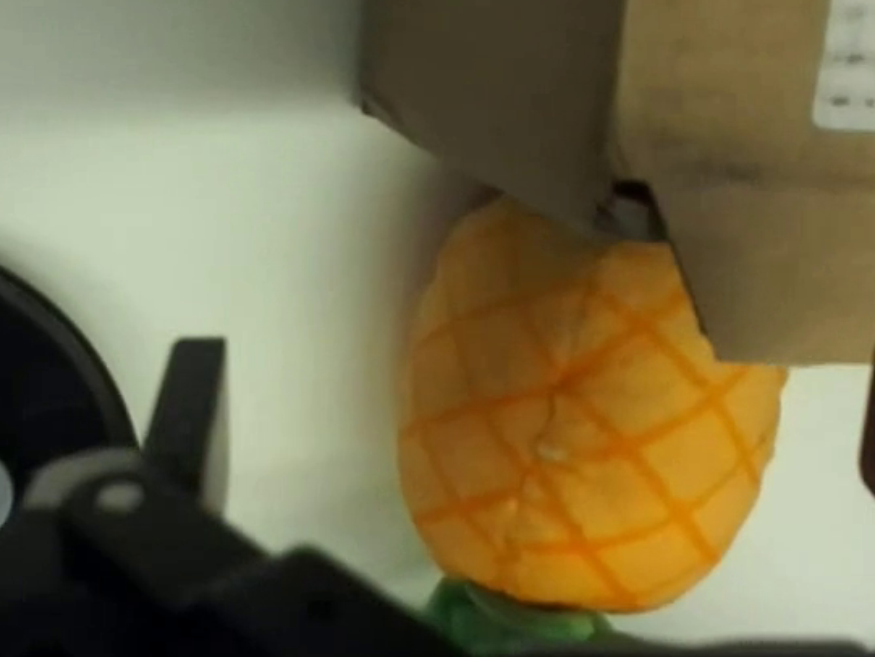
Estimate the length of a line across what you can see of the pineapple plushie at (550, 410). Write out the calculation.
Actual size ≈ 7.7 cm
Endpoints: (399, 366), (764, 474)
Size in pixels = sqrt((764 - 399)^2 + (474 - 366)^2) = 381 px
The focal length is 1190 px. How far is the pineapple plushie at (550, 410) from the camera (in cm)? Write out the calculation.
Depth = focal length * actual size / size in pixels = 1190 * 7.7 / 381 = 24.0 cm
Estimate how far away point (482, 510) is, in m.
0.238
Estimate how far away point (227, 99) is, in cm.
25.8
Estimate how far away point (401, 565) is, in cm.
30.9
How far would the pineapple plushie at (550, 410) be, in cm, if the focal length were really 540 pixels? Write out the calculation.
Depth = focal length * actual size / size in pixels = 540 * 7.7 / 381 = 10.9 cm
